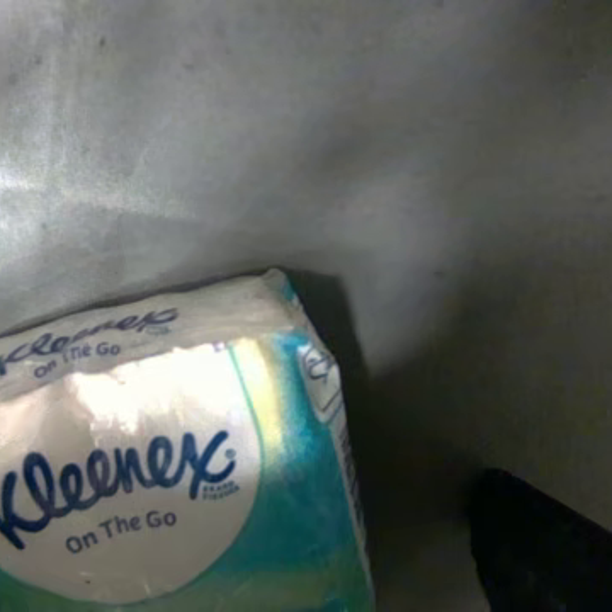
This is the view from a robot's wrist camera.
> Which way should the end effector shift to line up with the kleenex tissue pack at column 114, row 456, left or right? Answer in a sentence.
Relative to the gripper, the kleenex tissue pack at column 114, row 456 is on the left.
